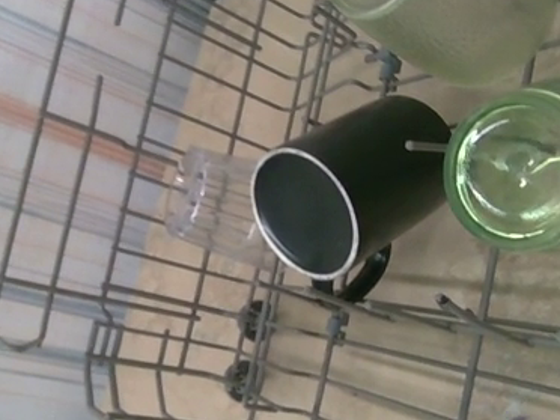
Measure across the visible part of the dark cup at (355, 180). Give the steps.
True span: about 7.4 cm
Edges: (326, 124), (388, 243)
Span in the image = sqrt((388 - 326)^2 + (243 - 124)^2) = 134 px
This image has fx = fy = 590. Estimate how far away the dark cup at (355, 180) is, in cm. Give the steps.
Depth = focal length * true span / span in the image = 590 * 7.4 / 134 = 32.6 cm
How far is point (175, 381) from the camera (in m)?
0.633
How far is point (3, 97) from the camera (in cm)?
75.6
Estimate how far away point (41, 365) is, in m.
0.819
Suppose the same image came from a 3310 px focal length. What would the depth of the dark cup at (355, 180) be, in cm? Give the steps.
Depth = focal length * true span / span in the image = 3310 * 7.4 / 134 = 182.8 cm
